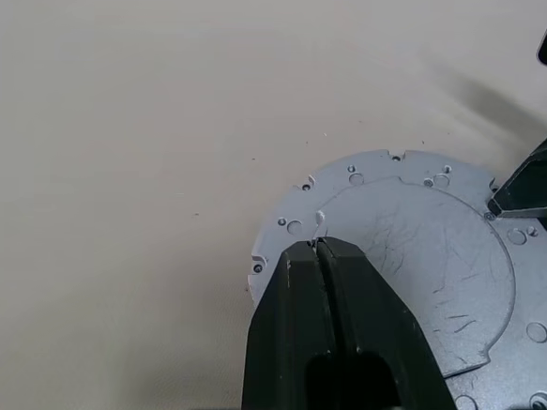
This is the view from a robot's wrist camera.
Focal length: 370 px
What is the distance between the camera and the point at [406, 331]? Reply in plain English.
The camera is 6.4cm from the point at [406, 331].

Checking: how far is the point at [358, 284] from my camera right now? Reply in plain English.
Close to 7.1cm.

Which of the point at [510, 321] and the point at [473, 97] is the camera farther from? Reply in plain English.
I'd go with the point at [473, 97].

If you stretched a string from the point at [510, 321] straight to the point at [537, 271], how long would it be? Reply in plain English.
Best guess: 1.9cm.

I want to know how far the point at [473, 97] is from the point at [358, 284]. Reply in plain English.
About 17.6cm, straight-line.

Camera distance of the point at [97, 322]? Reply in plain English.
11.6cm, roughly.

